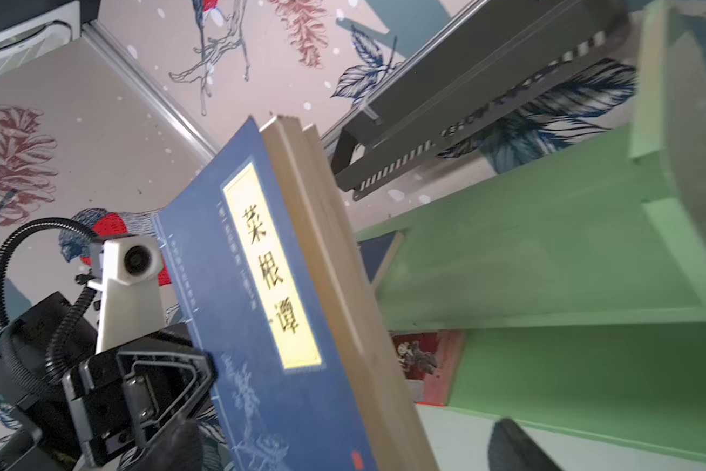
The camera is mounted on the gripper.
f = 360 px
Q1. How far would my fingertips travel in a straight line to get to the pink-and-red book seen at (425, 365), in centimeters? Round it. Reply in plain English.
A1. My estimate: 44 cm.

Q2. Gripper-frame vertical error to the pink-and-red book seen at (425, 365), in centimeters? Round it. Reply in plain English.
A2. Move 30 cm down.

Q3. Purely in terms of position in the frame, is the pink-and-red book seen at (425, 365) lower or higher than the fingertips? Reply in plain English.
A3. The pink-and-red book seen at (425, 365) is higher in the frame.

